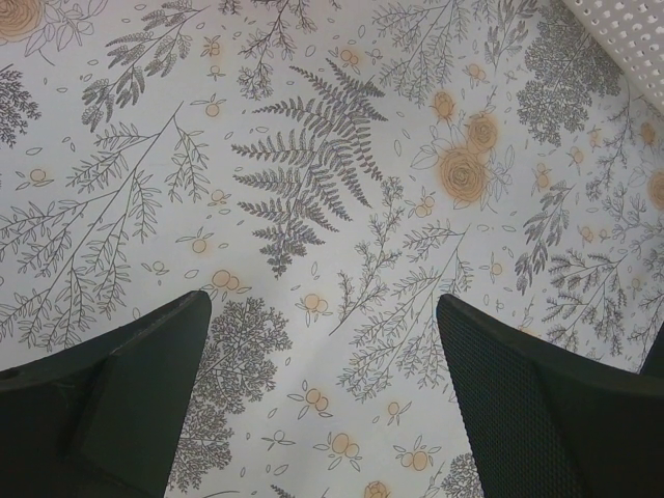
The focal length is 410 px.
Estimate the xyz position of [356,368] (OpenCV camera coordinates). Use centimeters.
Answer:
(2.2, 7.8, 27.3)

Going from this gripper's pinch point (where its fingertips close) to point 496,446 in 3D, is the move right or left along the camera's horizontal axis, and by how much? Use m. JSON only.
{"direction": "right", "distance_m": 0.043}

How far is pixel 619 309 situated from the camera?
34.7cm

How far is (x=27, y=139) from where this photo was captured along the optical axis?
0.749 ft

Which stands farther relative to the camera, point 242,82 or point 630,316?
point 630,316

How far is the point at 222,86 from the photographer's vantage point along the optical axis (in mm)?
264

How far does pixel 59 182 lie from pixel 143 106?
0.066 m

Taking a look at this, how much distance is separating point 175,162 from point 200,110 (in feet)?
0.124

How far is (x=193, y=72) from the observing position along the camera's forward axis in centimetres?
25.9

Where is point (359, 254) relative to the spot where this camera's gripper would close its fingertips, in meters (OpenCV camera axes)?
(0.026, -0.017, 0.131)

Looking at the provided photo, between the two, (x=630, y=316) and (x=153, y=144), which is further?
(x=630, y=316)

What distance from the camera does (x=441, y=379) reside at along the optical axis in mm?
291

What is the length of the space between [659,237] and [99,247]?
45.9 cm

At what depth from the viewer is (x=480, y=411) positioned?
108 mm

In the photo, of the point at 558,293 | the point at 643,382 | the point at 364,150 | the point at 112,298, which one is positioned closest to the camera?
the point at 643,382

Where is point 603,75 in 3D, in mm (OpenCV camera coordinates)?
(256, -162, 367)

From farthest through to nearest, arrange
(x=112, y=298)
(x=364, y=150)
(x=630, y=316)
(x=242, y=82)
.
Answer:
(x=630, y=316)
(x=364, y=150)
(x=242, y=82)
(x=112, y=298)

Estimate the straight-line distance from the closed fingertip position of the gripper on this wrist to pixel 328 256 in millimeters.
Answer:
126

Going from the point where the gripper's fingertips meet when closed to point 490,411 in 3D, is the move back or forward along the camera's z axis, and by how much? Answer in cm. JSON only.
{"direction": "back", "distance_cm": 4.8}

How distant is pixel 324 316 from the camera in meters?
0.270

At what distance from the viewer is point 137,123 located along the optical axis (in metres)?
0.246

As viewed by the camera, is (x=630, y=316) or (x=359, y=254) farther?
(x=630, y=316)

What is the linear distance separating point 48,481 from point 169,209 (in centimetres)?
19.6

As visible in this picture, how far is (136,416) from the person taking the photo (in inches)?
3.75

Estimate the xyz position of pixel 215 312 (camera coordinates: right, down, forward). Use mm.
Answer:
(-67, 37, 250)

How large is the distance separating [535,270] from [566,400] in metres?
0.286

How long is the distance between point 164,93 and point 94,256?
0.356 feet
